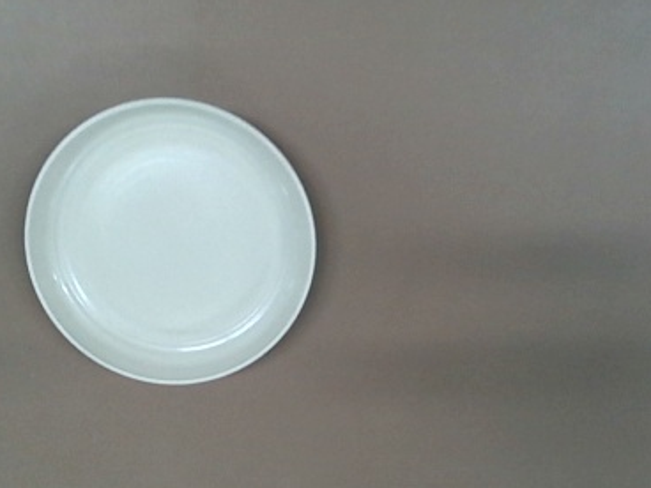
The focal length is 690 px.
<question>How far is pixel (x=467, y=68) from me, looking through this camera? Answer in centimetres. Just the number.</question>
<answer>47.2</answer>
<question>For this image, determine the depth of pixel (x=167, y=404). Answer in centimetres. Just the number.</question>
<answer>50.7</answer>
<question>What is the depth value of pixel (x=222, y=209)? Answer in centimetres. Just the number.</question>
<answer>47.3</answer>
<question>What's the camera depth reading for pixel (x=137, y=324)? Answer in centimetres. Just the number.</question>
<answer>48.6</answer>
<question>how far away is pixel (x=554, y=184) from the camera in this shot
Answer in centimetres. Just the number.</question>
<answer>49.1</answer>
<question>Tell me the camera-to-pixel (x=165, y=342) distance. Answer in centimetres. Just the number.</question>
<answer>48.9</answer>
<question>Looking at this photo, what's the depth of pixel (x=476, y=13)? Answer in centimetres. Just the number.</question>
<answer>46.5</answer>
